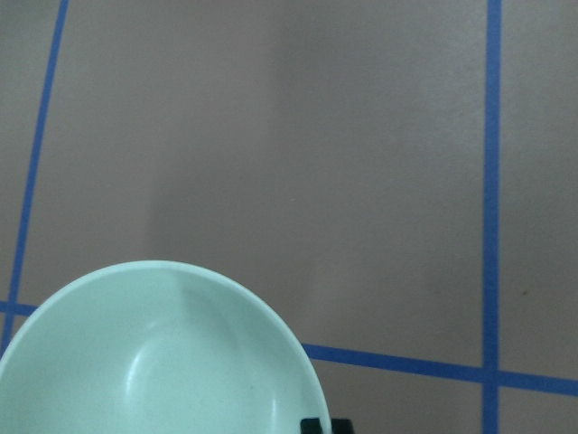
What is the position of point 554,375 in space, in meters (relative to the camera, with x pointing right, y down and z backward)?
(0.168, 0.100, -0.262)

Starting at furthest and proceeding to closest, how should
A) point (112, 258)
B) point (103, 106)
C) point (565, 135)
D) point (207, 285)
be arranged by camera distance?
point (103, 106)
point (112, 258)
point (565, 135)
point (207, 285)

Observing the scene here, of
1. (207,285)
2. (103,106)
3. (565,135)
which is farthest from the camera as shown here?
(103,106)

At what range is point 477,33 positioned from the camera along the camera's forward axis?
31.5 cm

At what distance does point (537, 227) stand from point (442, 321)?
0.296 ft

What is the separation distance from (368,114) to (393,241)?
10.0 centimetres

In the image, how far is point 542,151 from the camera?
0.950ft

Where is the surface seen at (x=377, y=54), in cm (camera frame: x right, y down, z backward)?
(7.1, -12.7, -32.8)

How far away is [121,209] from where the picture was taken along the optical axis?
1.152 ft

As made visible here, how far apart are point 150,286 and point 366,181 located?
0.18 m

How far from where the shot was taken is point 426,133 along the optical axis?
309 millimetres

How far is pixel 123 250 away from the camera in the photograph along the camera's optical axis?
0.34 m

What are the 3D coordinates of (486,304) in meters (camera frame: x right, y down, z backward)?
(0.132, 0.058, -0.279)

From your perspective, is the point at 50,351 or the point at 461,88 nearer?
the point at 50,351

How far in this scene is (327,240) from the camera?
1.016 ft

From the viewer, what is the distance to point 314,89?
334mm

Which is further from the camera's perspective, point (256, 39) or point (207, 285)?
point (256, 39)

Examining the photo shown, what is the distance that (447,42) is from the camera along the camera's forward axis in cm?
31.8

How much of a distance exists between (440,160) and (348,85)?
0.303ft

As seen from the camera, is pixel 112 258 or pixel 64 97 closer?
pixel 112 258

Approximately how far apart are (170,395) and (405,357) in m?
0.16

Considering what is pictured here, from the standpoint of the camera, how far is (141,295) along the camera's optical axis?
0.19 meters

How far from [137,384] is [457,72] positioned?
296mm
